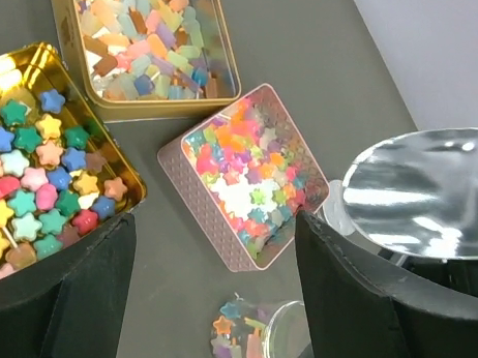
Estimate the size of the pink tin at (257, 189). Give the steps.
True size ≈ 17.7 cm
Edge pixels: (211, 117), (290, 242)
Apparent size = √((290 - 211)² + (242 - 117)²) = 148 px
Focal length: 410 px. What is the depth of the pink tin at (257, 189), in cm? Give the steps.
Distance from the camera = focal length × true size / apparent size = 410 × 17.7 / 148 = 49.0 cm
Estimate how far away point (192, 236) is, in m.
0.457
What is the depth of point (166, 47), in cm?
48.6
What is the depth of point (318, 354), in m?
0.116
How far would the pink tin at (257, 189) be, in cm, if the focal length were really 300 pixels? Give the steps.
Distance from the camera = focal length × true size / apparent size = 300 × 17.7 / 148 = 35.9 cm
